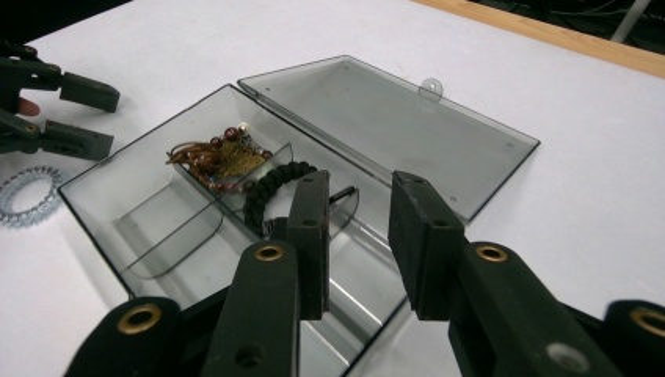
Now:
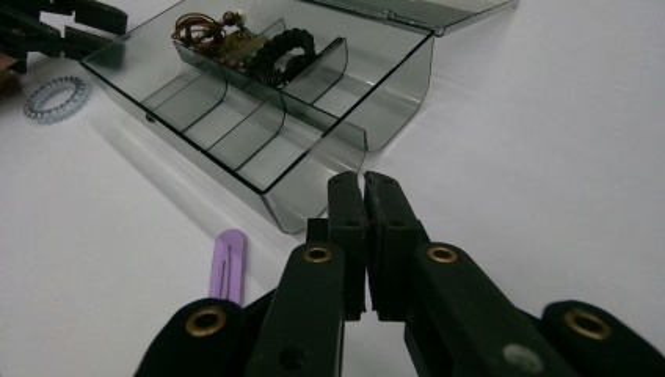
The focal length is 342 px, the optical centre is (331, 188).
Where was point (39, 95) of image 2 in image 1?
[9, 186]
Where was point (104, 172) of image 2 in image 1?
[74, 311]
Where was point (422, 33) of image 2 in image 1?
hidden
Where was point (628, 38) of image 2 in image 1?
[646, 216]
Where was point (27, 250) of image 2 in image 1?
out of view
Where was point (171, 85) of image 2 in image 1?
[160, 196]
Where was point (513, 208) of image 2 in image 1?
out of view
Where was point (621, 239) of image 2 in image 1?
out of view
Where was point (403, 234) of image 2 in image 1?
on the gripper
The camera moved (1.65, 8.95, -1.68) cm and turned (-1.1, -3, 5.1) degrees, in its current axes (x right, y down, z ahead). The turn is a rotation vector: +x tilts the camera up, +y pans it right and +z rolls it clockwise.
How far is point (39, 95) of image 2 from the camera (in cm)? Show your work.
Same point in image 1: (9, 186)
Lens distortion: small
Without the rotation = (9, 186) rotated by (1.1, 3, -5.1) degrees = (42, 206)
Parallax in y = 206 - 95 = 111 px
Pixels from centre = 206 - 188 = 18 px
Depth = (focal length * move down - pixels from centre * move ahead) / parallax = (342 * 8.95 - 18 * (-1.68)) / 111 = (3060.9 - (-30.24)) / 111 = 3091.14 / 111 = 27.8 cm
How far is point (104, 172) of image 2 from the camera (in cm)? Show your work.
Same point in image 1: (74, 311)
Lens distortion: small
Without the rotation = (74, 311) rotated by (1.1, 3, -5.1) degrees = (114, 320)
Parallax in y = 320 - 172 = 148 px
Pixels from centre = 320 - 188 = 132 px
Depth = (focal length * move down - pixels from centre * move ahead) / parallax = (342 * 8.95 - 132 * (-1.68)) / 148 = (3060.9 - (-221.76)) / 148 = 3282.66 / 148 = 22.2 cm
